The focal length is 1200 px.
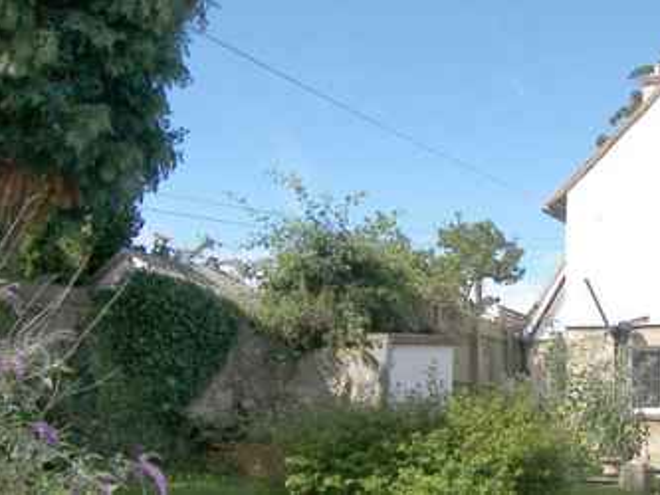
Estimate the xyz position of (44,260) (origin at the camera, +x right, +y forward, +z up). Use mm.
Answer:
(-4293, 18884, -196)

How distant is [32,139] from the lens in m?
11.6

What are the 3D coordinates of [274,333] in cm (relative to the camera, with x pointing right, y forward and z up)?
(-90, 1997, -142)

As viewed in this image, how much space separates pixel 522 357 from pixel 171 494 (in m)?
13.2

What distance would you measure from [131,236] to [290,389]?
4.79m

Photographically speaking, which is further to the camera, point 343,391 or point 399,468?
point 343,391

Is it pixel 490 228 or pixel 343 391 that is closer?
pixel 343 391

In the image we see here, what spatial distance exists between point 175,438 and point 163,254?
16.6 ft

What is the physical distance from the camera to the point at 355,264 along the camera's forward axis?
1998 centimetres

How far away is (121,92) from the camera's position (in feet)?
39.9

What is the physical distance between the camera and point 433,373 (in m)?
19.8

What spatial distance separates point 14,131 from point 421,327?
432 inches

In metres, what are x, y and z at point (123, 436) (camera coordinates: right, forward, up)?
(-2.63, 15.90, -2.44)

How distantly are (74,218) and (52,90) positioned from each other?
1819mm

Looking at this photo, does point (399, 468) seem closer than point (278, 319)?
Yes

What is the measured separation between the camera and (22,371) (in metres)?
5.18

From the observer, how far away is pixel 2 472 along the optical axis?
16.9 feet

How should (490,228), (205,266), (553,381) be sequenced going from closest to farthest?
1. (553,381)
2. (205,266)
3. (490,228)

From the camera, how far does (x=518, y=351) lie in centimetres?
2579

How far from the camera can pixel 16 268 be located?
1396 cm

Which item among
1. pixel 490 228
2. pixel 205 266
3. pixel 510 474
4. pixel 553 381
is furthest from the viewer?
pixel 490 228

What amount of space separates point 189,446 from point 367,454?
6.19m

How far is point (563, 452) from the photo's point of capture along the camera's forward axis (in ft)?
41.1
